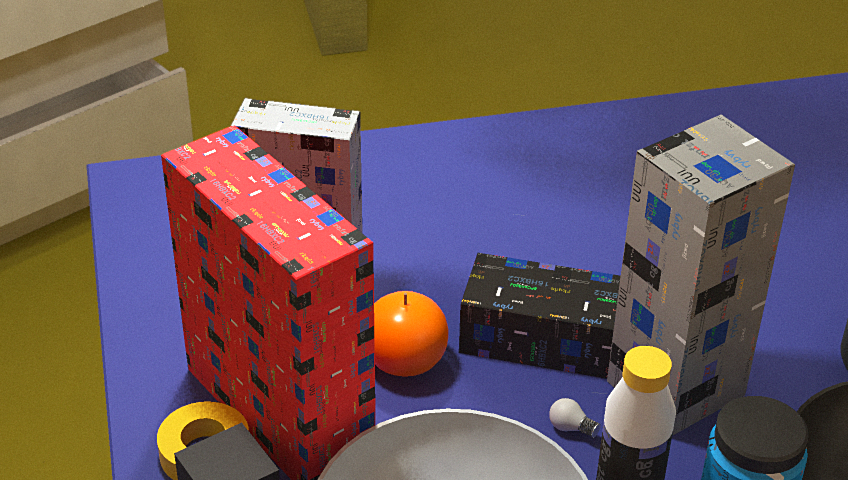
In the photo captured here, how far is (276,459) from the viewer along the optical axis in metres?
1.036

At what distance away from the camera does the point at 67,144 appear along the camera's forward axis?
2198 millimetres

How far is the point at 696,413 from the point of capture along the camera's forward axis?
3.505 feet

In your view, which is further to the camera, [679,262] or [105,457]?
[105,457]

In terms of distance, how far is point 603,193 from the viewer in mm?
1292

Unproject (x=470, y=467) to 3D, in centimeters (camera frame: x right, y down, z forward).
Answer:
(3.3, 15.9, 101.5)

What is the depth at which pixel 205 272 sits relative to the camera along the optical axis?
100.3cm

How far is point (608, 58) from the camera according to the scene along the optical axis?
2.879m

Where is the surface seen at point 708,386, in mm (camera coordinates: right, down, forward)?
(207, 107, 1057)

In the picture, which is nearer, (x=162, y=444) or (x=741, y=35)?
(x=162, y=444)

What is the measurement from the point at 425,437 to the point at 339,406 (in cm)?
7.2

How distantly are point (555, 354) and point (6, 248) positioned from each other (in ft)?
4.984

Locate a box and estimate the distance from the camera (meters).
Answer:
(539, 315), 1.088 meters

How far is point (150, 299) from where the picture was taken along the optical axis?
1.175 m

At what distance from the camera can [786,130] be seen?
137.1 centimetres

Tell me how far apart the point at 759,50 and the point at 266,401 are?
211.5 centimetres

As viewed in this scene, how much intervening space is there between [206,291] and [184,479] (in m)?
0.131

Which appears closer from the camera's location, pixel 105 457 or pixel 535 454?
pixel 535 454
